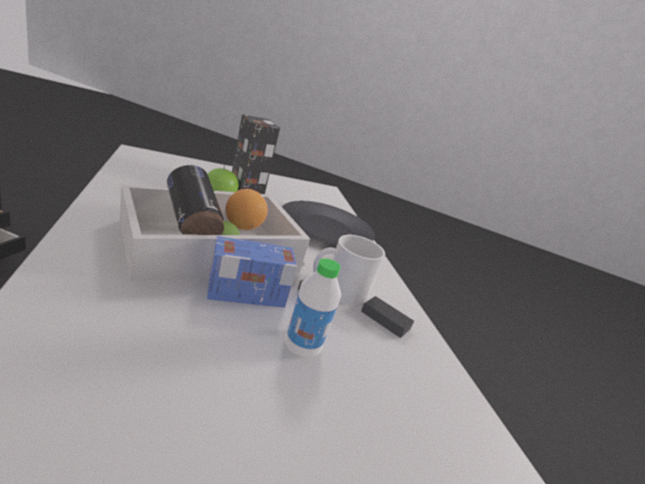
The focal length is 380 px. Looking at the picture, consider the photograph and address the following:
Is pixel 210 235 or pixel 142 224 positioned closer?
pixel 210 235

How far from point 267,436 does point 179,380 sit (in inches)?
4.89

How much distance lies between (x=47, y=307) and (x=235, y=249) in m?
0.253

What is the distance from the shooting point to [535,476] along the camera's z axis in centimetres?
47.3

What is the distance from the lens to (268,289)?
60.7cm

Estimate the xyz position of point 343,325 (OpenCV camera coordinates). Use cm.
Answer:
(3.5, 14.0, 63.3)

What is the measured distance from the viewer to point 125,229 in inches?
25.22

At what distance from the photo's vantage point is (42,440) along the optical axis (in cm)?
35.2

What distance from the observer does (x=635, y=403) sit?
189.2 centimetres

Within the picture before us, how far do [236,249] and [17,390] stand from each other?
30.3cm

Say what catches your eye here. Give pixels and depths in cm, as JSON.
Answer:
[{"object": "box", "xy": [254, 153], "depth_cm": 91.5}, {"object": "mug", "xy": [355, 267], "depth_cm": 65.9}, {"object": "bottle", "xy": [314, 310], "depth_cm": 50.8}]

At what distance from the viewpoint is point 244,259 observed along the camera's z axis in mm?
572

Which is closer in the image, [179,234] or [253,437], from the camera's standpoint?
[253,437]

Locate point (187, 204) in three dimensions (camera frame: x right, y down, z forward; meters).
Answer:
(-0.222, -0.062, 0.624)

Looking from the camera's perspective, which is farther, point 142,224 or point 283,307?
point 142,224

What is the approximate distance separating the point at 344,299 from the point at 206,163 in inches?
27.40

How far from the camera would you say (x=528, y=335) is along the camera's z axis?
218.9 cm

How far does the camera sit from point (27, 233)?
5.694 feet
